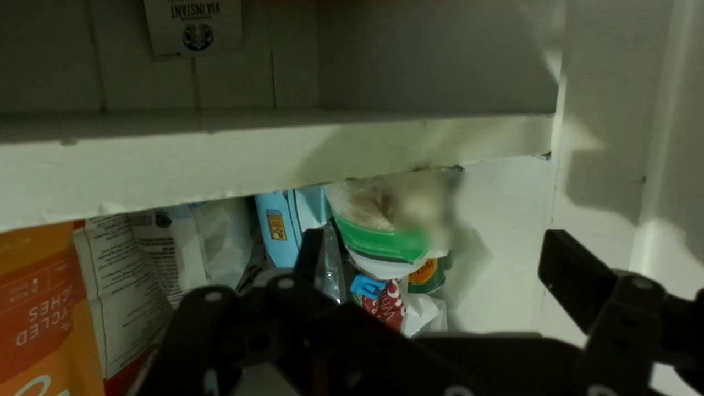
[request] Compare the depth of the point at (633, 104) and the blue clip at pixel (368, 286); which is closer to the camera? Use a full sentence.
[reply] Of the point at (633, 104) and the blue clip at pixel (368, 286), the camera is closer to the point at (633, 104).
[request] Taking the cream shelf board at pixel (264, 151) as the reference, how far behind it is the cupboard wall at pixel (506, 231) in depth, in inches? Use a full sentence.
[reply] Along the optical axis, the cupboard wall at pixel (506, 231) is offset behind the cream shelf board at pixel (264, 151) by 5.7 inches.
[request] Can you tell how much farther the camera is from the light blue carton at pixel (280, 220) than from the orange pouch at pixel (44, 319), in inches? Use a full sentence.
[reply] The light blue carton at pixel (280, 220) is farther from the camera than the orange pouch at pixel (44, 319) by 3.2 inches.
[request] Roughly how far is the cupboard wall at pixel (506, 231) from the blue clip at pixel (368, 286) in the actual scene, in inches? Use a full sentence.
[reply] distance from the cupboard wall at pixel (506, 231) to the blue clip at pixel (368, 286) is roughly 4.6 inches
